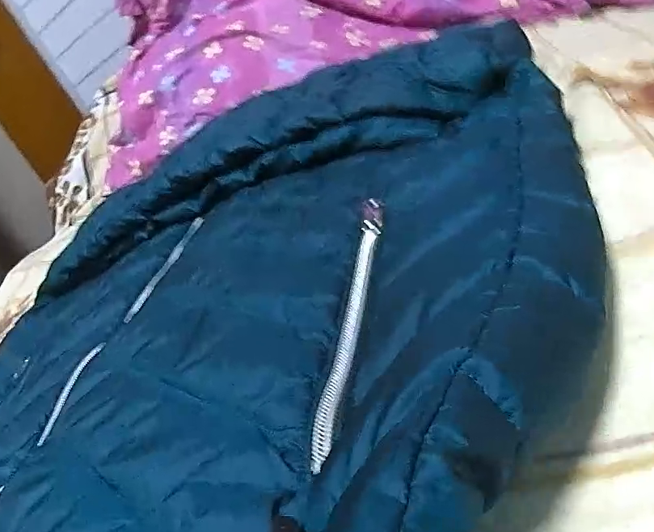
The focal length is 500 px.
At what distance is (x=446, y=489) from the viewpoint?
8.8 cm

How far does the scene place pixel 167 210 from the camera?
427 mm

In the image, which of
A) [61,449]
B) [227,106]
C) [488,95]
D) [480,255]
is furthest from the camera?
[227,106]

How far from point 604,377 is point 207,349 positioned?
0.517ft

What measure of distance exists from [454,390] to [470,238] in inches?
3.62

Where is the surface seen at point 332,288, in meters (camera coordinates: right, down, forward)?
(0.002, 0.010, 0.214)

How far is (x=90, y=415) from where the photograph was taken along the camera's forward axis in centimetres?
20.8

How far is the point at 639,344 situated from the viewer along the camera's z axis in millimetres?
137

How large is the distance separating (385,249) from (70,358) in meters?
0.23

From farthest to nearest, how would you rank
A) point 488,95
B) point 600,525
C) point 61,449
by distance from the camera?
point 488,95
point 61,449
point 600,525

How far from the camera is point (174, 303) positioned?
27.3 centimetres

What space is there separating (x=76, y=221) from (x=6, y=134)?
769 millimetres

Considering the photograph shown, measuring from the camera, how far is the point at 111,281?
1.345 ft

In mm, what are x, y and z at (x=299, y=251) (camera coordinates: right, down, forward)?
(-14, -8, 256)

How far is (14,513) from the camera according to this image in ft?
0.54

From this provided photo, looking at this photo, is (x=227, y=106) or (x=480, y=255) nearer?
(x=480, y=255)

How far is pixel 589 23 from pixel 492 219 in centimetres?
60.8

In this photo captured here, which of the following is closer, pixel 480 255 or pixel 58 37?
pixel 480 255

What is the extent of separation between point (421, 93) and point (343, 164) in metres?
0.07

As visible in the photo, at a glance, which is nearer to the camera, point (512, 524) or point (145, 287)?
point (512, 524)

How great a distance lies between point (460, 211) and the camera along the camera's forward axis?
0.686ft

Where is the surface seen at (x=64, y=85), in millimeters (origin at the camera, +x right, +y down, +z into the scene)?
(-828, -643, 1399)

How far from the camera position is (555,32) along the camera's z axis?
0.58m
